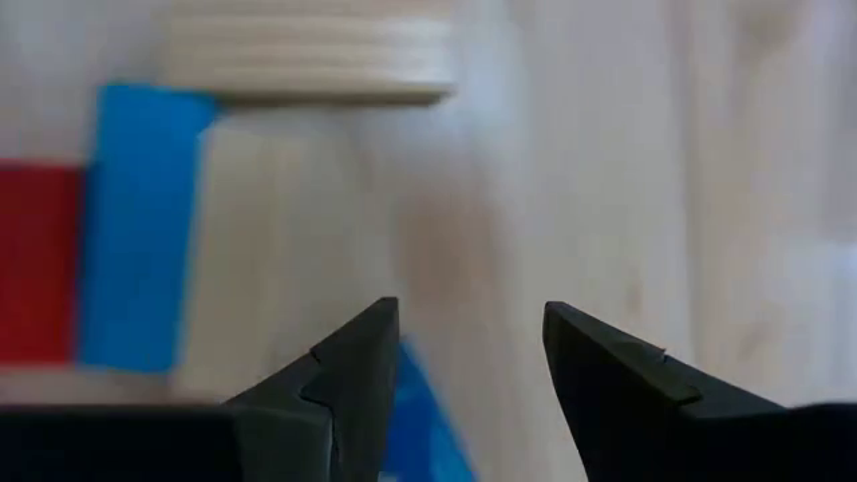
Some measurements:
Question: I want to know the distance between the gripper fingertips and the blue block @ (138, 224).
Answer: ~9.0 centimetres

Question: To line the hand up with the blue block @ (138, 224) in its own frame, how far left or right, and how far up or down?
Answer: left by 8.7 centimetres, up by 2.1 centimetres

